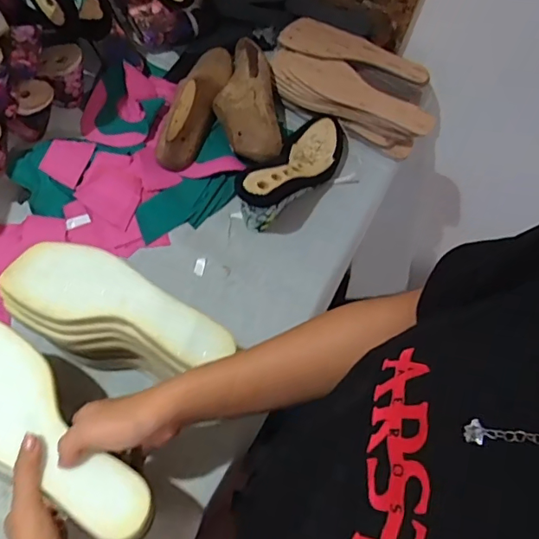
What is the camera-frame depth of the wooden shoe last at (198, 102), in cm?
76.5
